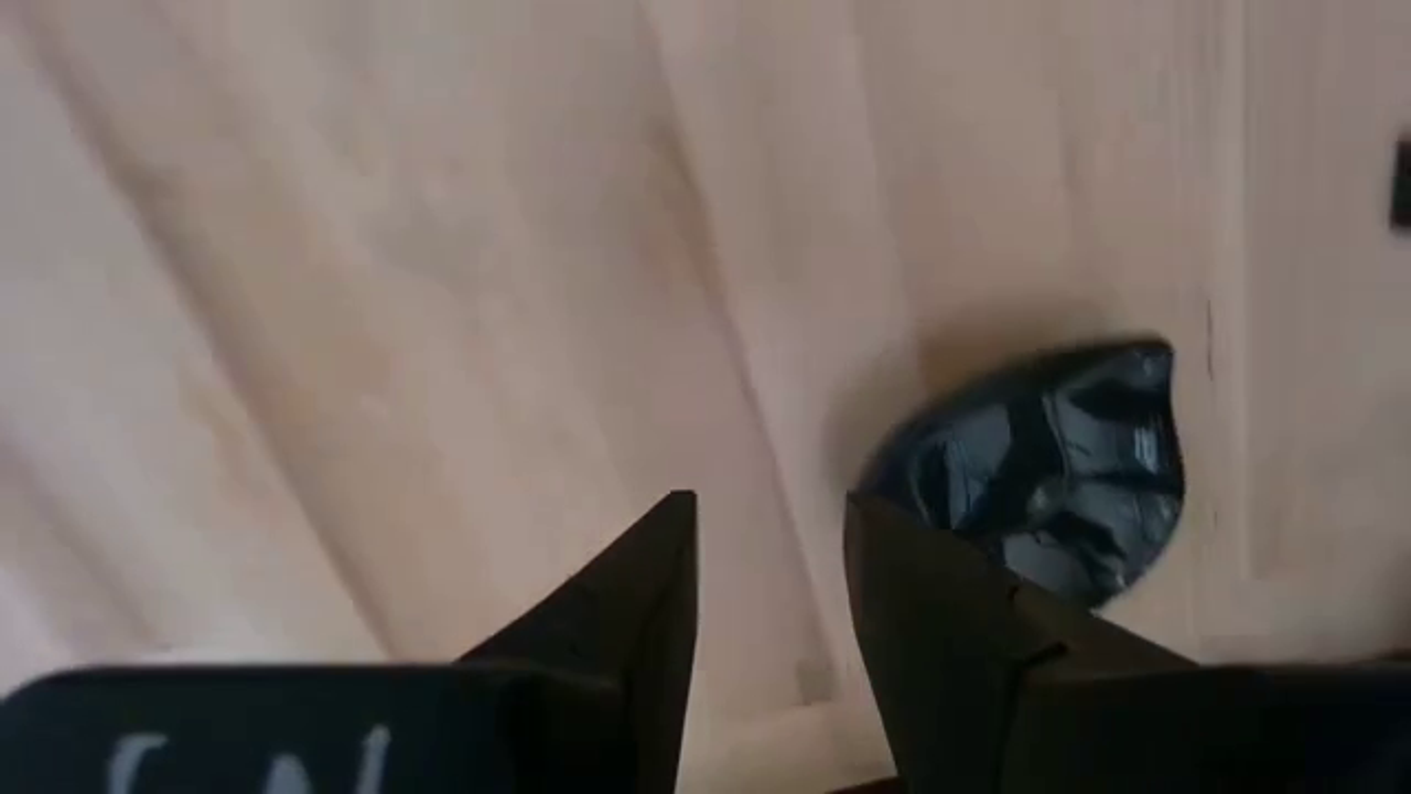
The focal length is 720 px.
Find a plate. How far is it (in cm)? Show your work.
Location: (1037, 473)
Edge pixels: (960, 389), (1180, 506)
Size in the image = √((1180 - 960)² + (506 - 389)²) = 249 px
Real size ≈ 6.6 cm
Distance from the camera = focal length × real size / size in the image = 720 × 6.6 / 249 = 19.1 cm
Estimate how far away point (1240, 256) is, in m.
0.194
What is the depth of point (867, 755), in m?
0.249
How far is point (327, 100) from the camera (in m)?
0.169
